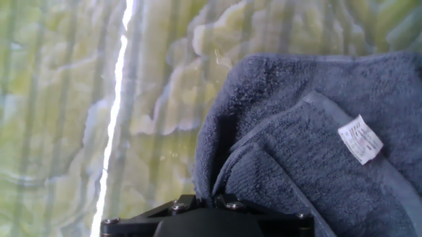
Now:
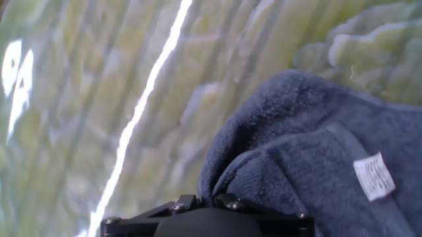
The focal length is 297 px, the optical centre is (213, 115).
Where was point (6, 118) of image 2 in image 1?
out of view
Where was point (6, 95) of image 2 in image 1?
out of view
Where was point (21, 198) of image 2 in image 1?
out of view
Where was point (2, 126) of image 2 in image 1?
out of view
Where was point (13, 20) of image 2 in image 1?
out of view
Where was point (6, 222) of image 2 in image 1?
out of view
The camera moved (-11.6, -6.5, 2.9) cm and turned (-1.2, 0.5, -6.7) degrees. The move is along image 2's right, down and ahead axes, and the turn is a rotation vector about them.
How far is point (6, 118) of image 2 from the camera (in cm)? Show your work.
Match in image 1: out of view, so can't triangulate
Depth ≈ 33.5 cm
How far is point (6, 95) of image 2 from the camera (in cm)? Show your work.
Match in image 1: out of view, so can't triangulate
Depth ≈ 33.6 cm
